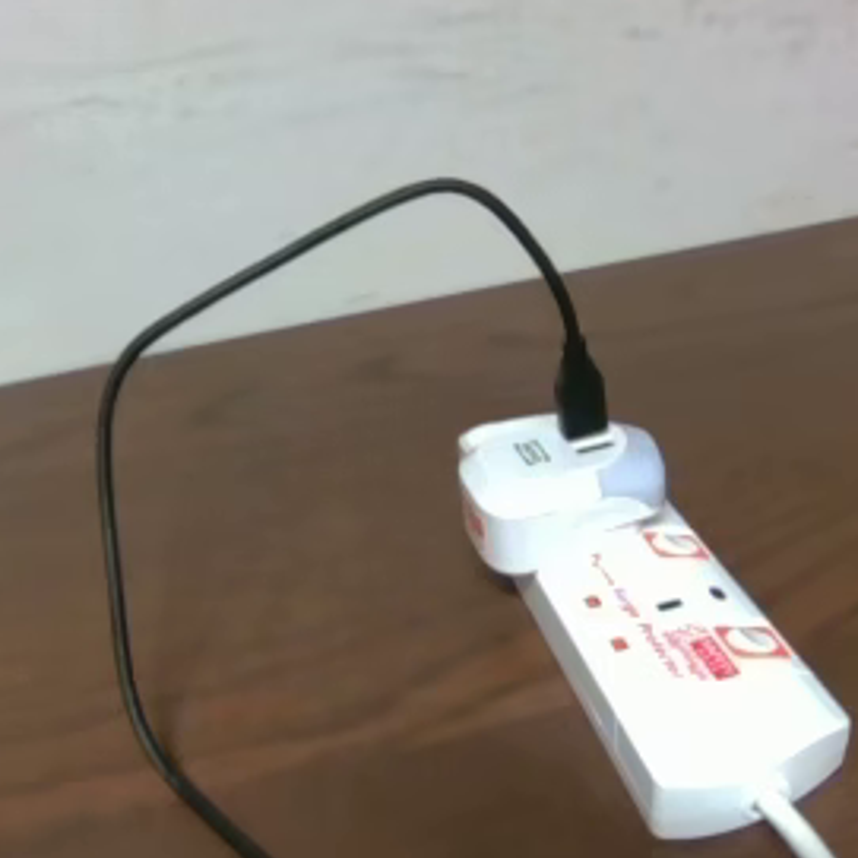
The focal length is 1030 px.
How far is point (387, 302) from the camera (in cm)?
61.8
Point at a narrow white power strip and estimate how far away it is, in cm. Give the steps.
Location: (723, 726)
Edge pixels: (647, 824), (827, 695)
Size in pixels = √((827 - 647)² + (824 - 695)²) = 221 px
Real size ≈ 6.2 cm
Depth = focal length × real size / size in pixels = 1030 × 6.2 / 221 = 28.9 cm
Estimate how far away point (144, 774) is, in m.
0.326
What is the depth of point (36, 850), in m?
0.306
